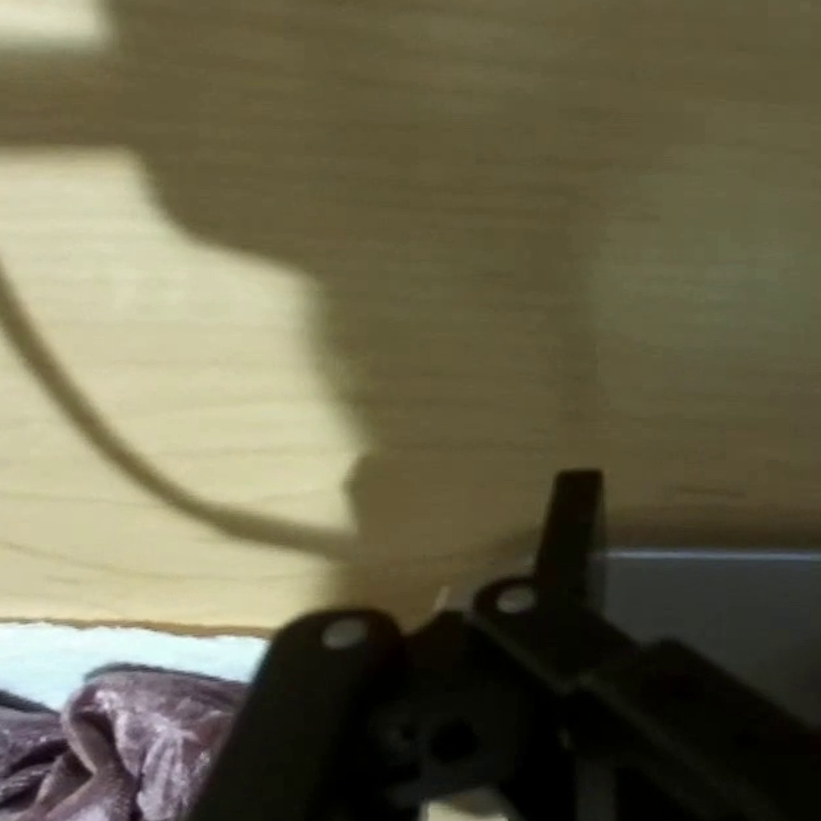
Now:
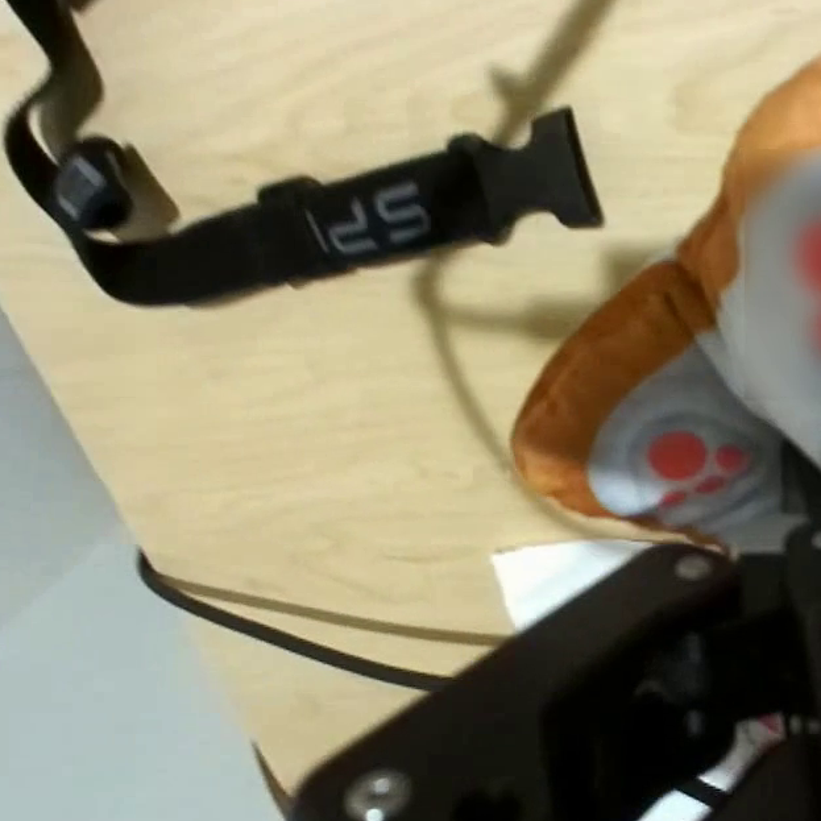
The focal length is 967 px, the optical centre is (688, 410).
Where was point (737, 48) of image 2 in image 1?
out of view
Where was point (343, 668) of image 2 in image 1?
out of view
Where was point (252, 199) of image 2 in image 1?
out of view
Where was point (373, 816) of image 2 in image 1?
on the gripper
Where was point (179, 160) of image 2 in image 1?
out of view
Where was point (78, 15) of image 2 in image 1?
out of view
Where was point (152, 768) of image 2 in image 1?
out of view
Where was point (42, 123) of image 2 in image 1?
out of view
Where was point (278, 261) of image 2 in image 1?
out of view
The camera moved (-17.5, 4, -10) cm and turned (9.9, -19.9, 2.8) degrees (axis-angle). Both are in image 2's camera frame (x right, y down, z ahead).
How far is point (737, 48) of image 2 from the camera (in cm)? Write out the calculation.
Same point in image 1: out of view, so can't triangulate
Depth by eye: about 26.1 cm
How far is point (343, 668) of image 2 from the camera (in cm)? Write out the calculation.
Same point in image 1: out of view, so can't triangulate
Depth by eye: about 43.6 cm
